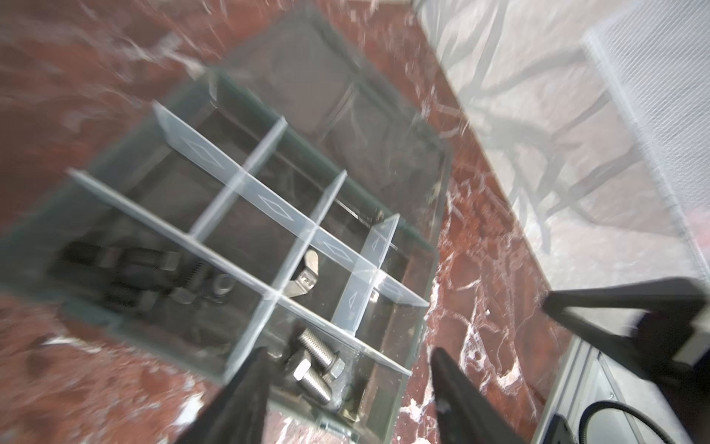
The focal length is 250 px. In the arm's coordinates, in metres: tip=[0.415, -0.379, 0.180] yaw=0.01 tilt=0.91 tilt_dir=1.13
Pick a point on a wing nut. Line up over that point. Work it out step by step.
Wing nut: at (305, 278)
Where the gripper would land: (264, 333)
Error right in the picture ≈ 0.030 m
Error up in the picture ≈ 0.047 m
Picture right, in the arm's axes = (cos(yaw), sin(yaw)) = (cos(0.01), sin(0.01)) = (1.000, 0.010)
Picture up, in the arm's axes = (-sin(yaw), cos(yaw)) = (-0.010, 1.000)
Move = error right × picture right + error up × picture up = 0.030 × (1.000, 0.010) + 0.047 × (-0.010, 1.000) = (0.030, 0.047) m
New position = tip + move = (0.415, -0.379) + (0.030, 0.047) = (0.445, -0.332) m
Length of the move = √(0.030² + 0.047²) = 0.056 m
Lined up before the move (within 0.02 m)? 0.056 ≥ 0.02, so no
